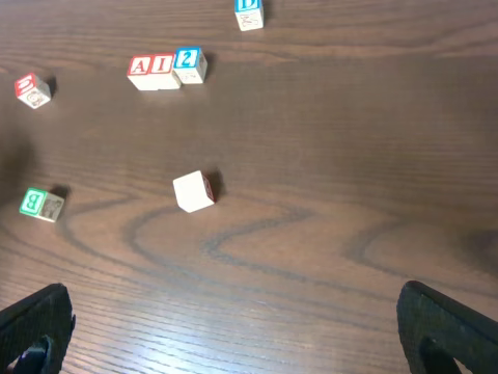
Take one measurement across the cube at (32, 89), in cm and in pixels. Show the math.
True size ≈ 3.7 cm
Opposite edges: (24, 101), (40, 80)
Size in pixels = √((40 - 24)² + (101 - 80)²) = 26 px
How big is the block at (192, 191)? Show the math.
True size ≈ 3.7 cm
Opposite edges: (186, 175), (199, 208)
Size in pixels = √((199 - 186)² + (208 - 175)²) = 35 px
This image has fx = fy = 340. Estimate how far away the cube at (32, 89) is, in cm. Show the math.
Distance from the camera = focal length · true size / size in pixels = 340 · 3.7 / 26 = 48.4 cm
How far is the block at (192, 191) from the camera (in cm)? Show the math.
Distance from the camera = focal length · true size / size in pixels = 340 · 3.7 / 35 = 35.9 cm
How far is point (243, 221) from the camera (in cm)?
34.4
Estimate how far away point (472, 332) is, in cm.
6.5
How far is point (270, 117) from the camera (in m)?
0.38
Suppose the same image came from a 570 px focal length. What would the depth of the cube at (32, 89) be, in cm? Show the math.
Distance from the camera = focal length · true size / size in pixels = 570 · 3.7 / 26 = 81.1 cm
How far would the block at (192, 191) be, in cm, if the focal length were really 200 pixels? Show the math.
Distance from the camera = focal length · true size / size in pixels = 200 · 3.7 / 35 = 21.1 cm
